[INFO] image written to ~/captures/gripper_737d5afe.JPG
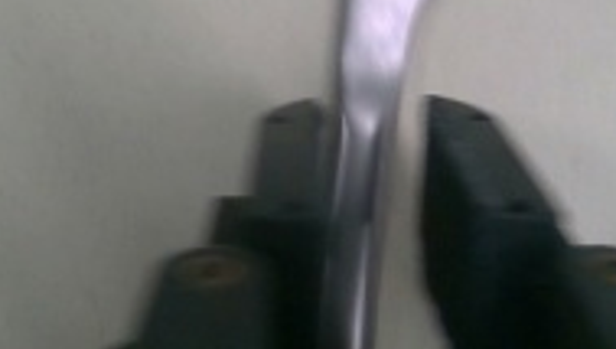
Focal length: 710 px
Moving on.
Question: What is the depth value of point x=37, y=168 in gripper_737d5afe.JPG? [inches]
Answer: Estimated at 5.2 inches.

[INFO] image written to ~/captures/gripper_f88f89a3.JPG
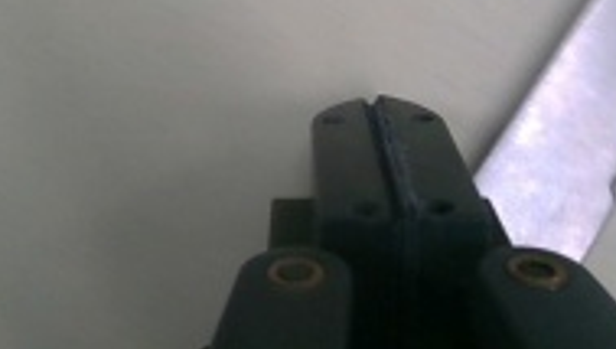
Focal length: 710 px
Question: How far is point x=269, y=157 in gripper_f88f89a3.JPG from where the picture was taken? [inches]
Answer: It's roughly 4.5 inches from the lens.

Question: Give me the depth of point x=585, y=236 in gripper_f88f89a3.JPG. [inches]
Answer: Close to 4.4 inches.

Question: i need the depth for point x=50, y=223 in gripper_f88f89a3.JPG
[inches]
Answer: 4.6 inches or so.

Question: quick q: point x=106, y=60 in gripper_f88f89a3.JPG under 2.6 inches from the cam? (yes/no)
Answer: No.

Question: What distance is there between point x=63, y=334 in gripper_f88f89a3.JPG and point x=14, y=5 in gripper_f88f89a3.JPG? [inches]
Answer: It comes to 2.2 inches.

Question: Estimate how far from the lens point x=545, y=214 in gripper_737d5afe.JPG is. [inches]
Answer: Maybe 2.8 inches.

